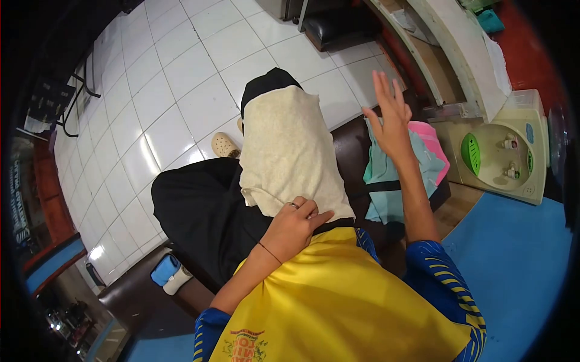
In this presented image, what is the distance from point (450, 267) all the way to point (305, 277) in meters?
0.221

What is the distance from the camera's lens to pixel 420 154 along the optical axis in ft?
1.365

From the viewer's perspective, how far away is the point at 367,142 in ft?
1.419

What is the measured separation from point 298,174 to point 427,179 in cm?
37.8

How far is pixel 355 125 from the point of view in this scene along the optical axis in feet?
1.467

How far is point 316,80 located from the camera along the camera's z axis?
0.886m

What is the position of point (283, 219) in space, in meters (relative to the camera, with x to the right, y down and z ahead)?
(-0.018, 0.056, 0.303)

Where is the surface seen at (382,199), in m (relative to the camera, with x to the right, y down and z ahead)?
(0.216, 0.033, 0.415)

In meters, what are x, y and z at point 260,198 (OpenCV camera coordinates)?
(-0.064, 0.024, 0.351)

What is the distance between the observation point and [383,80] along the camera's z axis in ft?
0.882

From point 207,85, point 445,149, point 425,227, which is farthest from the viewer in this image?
point 207,85

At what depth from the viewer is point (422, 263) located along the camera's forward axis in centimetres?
22.1

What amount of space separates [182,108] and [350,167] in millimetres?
1006

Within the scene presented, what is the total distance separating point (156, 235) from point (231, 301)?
1.076 metres

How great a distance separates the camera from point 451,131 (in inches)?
19.45

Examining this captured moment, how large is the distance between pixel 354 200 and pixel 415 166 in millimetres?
205

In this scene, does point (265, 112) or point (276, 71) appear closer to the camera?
point (265, 112)

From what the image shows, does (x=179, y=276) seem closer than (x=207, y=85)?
Yes

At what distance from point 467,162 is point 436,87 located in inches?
13.08

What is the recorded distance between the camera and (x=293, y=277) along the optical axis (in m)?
0.266

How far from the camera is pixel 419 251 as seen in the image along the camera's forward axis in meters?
0.240

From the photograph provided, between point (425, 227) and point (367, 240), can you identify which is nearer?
point (425, 227)

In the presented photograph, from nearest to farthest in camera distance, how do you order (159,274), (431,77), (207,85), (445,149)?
(431,77)
(159,274)
(445,149)
(207,85)
